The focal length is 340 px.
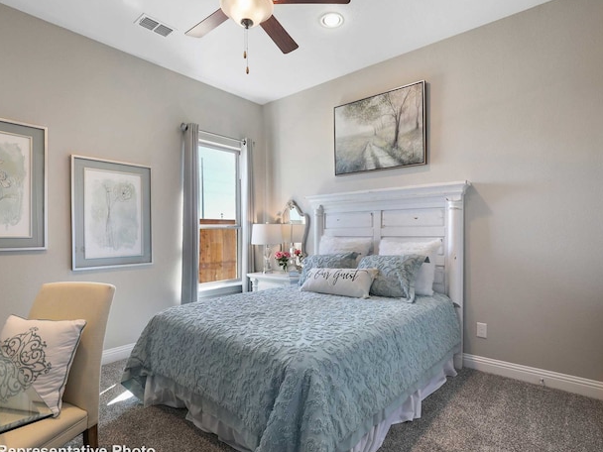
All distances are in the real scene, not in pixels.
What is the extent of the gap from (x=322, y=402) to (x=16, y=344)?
1445 millimetres

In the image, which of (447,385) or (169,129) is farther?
(169,129)

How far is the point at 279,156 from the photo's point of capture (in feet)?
14.8

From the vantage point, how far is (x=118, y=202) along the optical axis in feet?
10.6

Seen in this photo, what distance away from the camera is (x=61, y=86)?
2916 millimetres

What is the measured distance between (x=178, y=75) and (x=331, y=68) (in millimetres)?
1685

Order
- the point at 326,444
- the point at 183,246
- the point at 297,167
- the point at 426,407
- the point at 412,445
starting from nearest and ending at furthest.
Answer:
the point at 326,444, the point at 412,445, the point at 426,407, the point at 183,246, the point at 297,167

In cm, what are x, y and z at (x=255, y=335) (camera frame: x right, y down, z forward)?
(-24, 58, 180)

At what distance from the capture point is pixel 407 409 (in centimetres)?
209

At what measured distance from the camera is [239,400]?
1648 millimetres

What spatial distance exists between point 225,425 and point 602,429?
2.21 meters

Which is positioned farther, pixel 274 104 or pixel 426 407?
pixel 274 104

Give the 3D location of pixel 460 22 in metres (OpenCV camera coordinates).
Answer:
(1.35, -1.72, 2.84)

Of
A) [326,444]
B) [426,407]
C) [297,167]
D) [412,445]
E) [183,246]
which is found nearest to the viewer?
[326,444]

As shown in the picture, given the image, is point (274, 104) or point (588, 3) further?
point (274, 104)

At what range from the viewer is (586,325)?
2.42 metres

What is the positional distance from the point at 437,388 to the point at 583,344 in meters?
1.09

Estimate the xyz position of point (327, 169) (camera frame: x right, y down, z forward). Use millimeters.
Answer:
(313, -673, 3987)

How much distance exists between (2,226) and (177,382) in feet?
6.05

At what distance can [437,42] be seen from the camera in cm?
313

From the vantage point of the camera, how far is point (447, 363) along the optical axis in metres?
2.72

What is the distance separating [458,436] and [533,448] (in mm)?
373

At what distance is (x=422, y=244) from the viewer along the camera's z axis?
298cm
